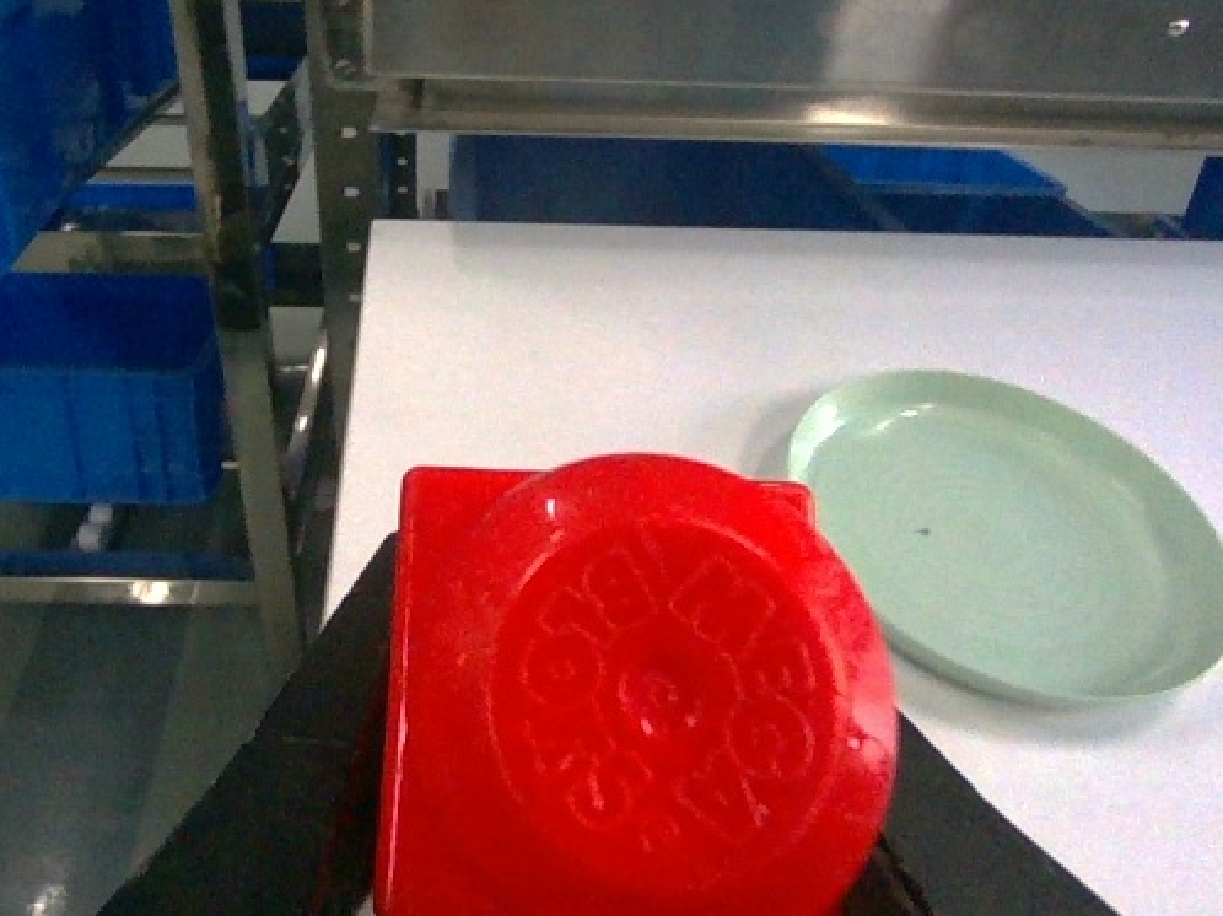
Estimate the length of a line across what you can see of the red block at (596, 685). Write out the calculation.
Real span: about 3.4 cm
Opposite edges: (389, 685), (892, 685)
Apparent span = 892 - 389 = 503 px
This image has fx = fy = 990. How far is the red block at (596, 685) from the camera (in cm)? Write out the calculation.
Distance = focal length * real span / apparent span = 990 * 3.4 / 503 = 6.7 cm
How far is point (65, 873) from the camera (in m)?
1.027
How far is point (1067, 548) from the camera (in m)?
0.438
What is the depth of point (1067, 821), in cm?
34.3
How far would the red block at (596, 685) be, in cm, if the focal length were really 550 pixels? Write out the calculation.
Distance = focal length * real span / apparent span = 550 * 3.4 / 503 = 3.7 cm
